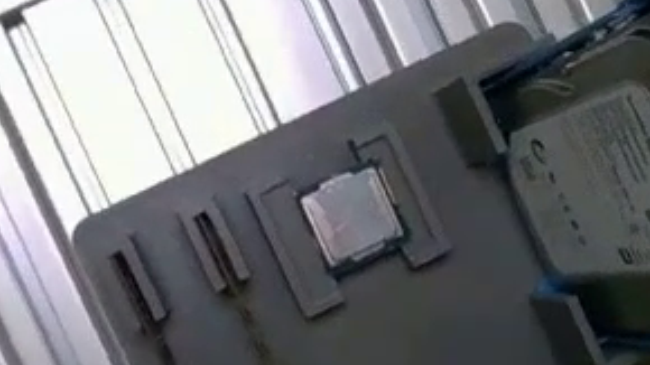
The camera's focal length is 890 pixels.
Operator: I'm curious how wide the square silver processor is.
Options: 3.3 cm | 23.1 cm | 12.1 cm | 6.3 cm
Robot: 3.3 cm
